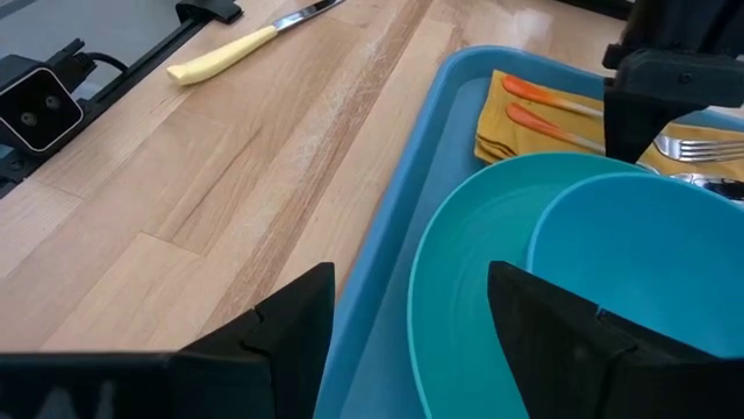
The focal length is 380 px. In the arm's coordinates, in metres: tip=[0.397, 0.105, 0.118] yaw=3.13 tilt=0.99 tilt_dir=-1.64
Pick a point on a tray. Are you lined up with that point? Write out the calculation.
Tray: pixel (367, 389)
Where the gripper would land if lowered vertically: (372, 373)
Gap right in the picture ≈ -0.002 m
Gap up in the picture ≈ -0.008 m
Picture right, in the arm's axes = (cos(yaw), sin(yaw)) = (cos(3.13), sin(3.13)) = (-1.000, 0.012)
Picture up, in the arm's axes = (-sin(yaw), cos(yaw)) = (-0.012, -1.000)
Move = gap right × picture right + gap up × picture up = -0.002 × (-1.000, 0.012) + (-0.008) × (-0.012, -1.000) = (0.002, 0.008) m
New position = tip + move = (0.397, 0.105) + (0.002, 0.008) = (0.399, 0.113) m
Length of the move = √(0.002² + 0.008²) = 0.008 m
Lined up (within 0.02 m)? 0.008 < 0.02, so yes
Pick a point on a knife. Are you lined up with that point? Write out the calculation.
Knife: pixel (192, 71)
Where the gripper would land if lowered vertically: (372, 373)
Gap right in the picture ≈ -0.152 m
Gap up in the picture ≈ 0.223 m
Picture right, in the arm's axes = (cos(yaw), sin(yaw)) = (cos(3.13), sin(3.13)) = (-1.000, 0.012)
Picture up, in the arm's axes = (-sin(yaw), cos(yaw)) = (-0.012, -1.000)
Move = gap right × picture right + gap up × picture up = -0.152 × (-1.000, 0.012) + 0.223 × (-0.012, -1.000) = (0.149, -0.225) m
New position = tip + move = (0.397, 0.105) + (0.149, -0.225) = (0.546, -0.120) m
Length of the move = √(0.149² + (-0.225)²) = 0.270 m
Lined up (within 0.02 m)? 0.270 ≥ 0.02, so no
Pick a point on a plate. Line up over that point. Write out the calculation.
Plate: pixel (481, 225)
Where the gripper would land if lowered vertically: (372, 373)
Gap right in the picture ≈ 0.068 m
Gap up in the picture ≈ 0.086 m
Picture right, in the arm's axes = (cos(yaw), sin(yaw)) = (cos(3.13), sin(3.13)) = (-1.000, 0.012)
Picture up, in the arm's axes = (-sin(yaw), cos(yaw)) = (-0.012, -1.000)
Move = gap right × picture right + gap up × picture up = 0.068 × (-1.000, 0.012) + 0.086 × (-0.012, -1.000) = (-0.069, -0.085) m
New position = tip + move = (0.397, 0.105) + (-0.069, -0.085) = (0.328, 0.020) m
Length of the move = √((-0.069)² + (-0.085)²) = 0.109 m
Lined up already (within 0.02 m)? 0.109 ≥ 0.02, so no
